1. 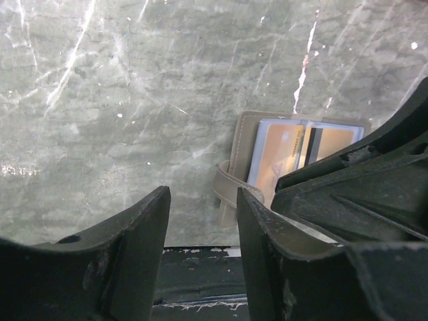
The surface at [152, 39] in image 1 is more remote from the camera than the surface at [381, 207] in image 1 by 5 centimeters.
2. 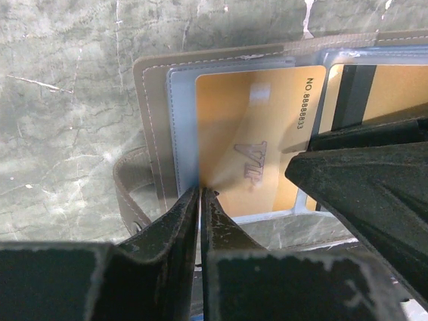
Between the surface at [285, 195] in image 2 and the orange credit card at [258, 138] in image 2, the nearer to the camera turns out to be the orange credit card at [258, 138] in image 2.
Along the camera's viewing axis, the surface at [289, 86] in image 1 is 23 centimeters out.
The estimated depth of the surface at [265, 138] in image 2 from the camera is 14 centimeters.
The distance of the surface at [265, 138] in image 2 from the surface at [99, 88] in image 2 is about 7 centimeters.
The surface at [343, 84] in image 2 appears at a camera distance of 13 centimeters.
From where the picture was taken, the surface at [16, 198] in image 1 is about 20 centimeters away.
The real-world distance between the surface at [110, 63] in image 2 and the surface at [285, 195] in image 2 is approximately 11 centimeters.
